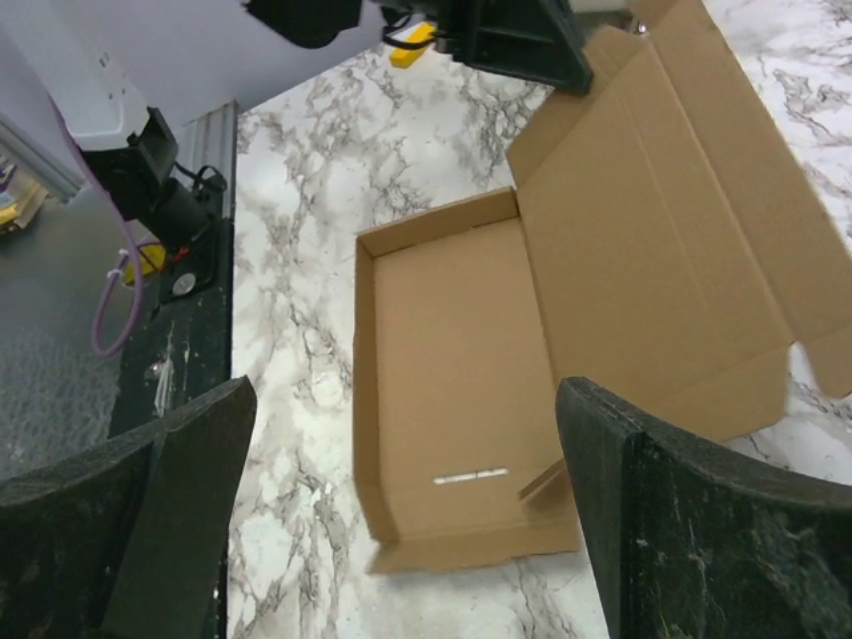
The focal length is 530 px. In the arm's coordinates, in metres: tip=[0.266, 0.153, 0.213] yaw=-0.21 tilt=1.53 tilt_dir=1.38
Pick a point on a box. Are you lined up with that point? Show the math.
Box: pixel (660, 252)
Where the gripper would land if it went straight down: (525, 545)
Gap right in the image ≈ 0.100 m
Gap up in the image ≈ 0.110 m
Image right, in the arm's axes = (cos(yaw), sin(yaw)) = (cos(-0.21), sin(-0.21)) = (0.978, -0.208)
Image up, in the arm's axes = (-sin(yaw), cos(yaw)) = (0.208, 0.978)
Move = gap right * image right + gap up * image up = 0.100 * (0.978, -0.208) + 0.110 * (0.208, 0.978) = (0.121, 0.087) m
New position = tip + move = (0.266, 0.153) + (0.121, 0.087) = (0.387, 0.240) m
Length of the move = sqrt(0.121^2 + 0.087^2) = 0.149 m
Lined up (within 0.02 m)? 0.149 >= 0.02, so no
